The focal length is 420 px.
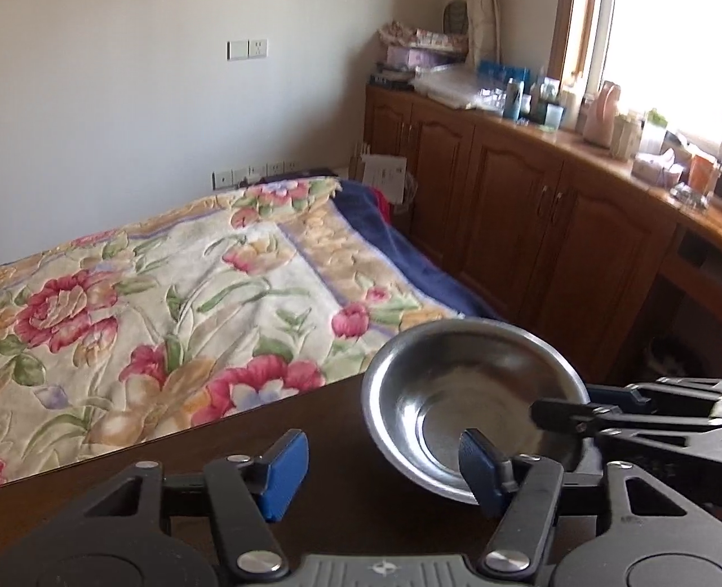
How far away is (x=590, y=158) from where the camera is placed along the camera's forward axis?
102.4 centimetres

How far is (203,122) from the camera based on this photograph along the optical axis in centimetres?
163.3

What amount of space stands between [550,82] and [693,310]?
0.97 m

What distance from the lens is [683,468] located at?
0.12 metres

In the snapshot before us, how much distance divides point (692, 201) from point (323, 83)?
5.185ft

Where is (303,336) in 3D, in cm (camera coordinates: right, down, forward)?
(-9.9, 7.3, 72.2)

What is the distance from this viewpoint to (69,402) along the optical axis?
0.56 meters

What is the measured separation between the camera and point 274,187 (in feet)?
3.86

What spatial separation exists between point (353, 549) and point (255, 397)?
441mm

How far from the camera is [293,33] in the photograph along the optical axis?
1590 millimetres

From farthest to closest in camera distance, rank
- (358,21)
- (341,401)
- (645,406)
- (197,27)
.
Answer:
(358,21) → (197,27) → (341,401) → (645,406)

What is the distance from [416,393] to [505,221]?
123.6cm

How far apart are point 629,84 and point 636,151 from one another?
44.0 centimetres

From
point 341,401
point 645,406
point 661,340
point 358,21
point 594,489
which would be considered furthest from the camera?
point 358,21

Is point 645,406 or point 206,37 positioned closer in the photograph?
point 645,406

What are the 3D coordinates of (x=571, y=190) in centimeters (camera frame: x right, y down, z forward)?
(60.0, -31.5, 109.2)

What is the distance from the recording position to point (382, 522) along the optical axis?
0.20 meters

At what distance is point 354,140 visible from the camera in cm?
202.7

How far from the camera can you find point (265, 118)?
1.76m

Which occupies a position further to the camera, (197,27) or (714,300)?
(197,27)

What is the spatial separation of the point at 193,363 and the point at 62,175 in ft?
4.54

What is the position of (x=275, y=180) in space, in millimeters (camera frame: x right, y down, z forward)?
(-403, -534, 1914)
